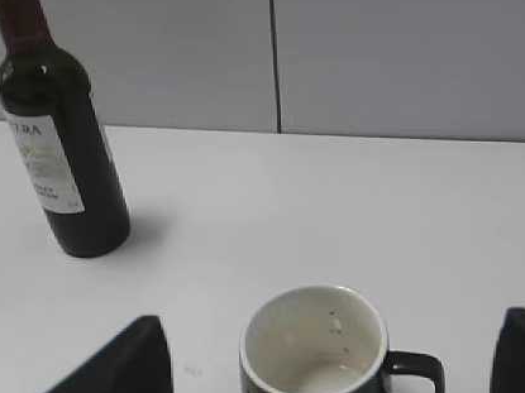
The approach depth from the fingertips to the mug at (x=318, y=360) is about twenty-three centimetres.
